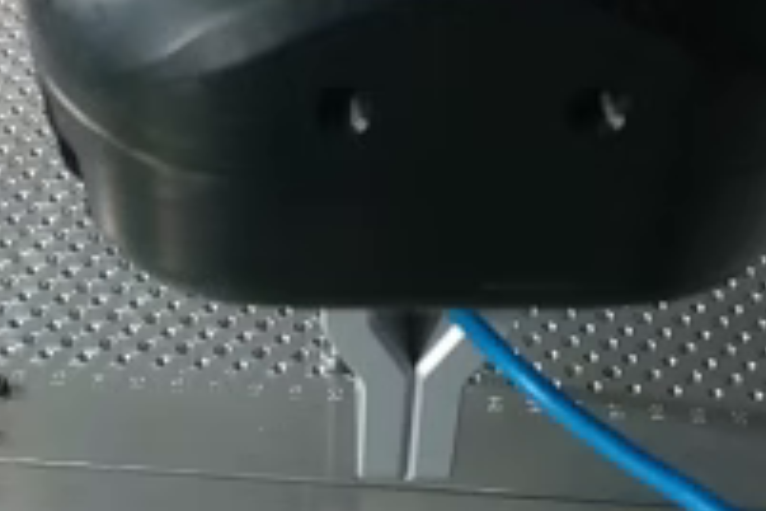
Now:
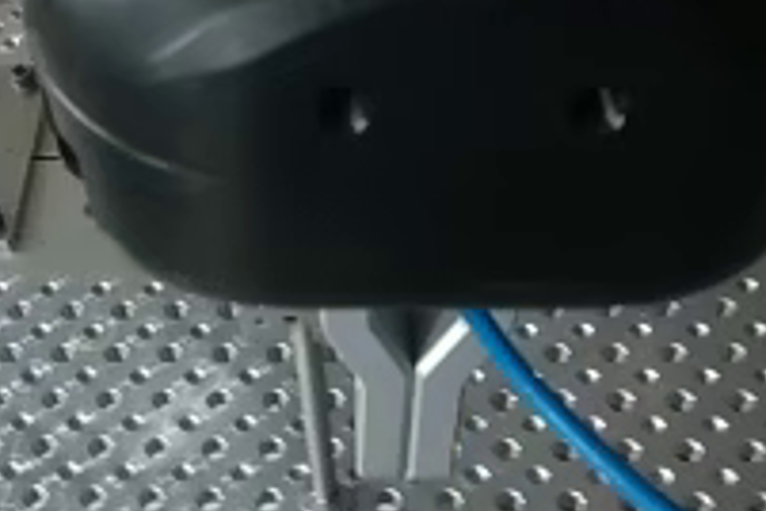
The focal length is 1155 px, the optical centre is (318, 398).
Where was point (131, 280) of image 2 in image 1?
out of view
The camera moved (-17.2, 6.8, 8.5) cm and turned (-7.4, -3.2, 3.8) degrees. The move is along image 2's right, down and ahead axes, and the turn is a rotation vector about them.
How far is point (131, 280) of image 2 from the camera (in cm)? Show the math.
Match in image 1: out of view, so can't triangulate
Depth by eye ≈ 44.4 cm
